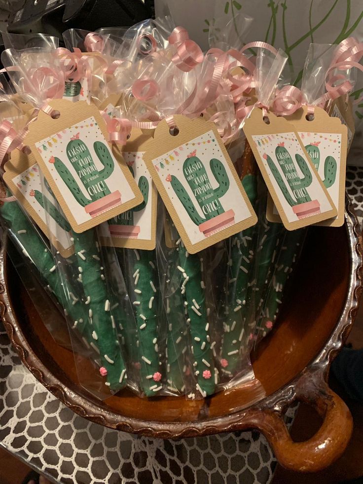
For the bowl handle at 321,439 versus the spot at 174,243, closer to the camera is the bowl handle at 321,439.
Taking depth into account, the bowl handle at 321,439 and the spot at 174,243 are 19.4cm apart.
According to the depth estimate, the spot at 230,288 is 49.4cm from the camera.
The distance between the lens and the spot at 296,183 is 44.7cm.
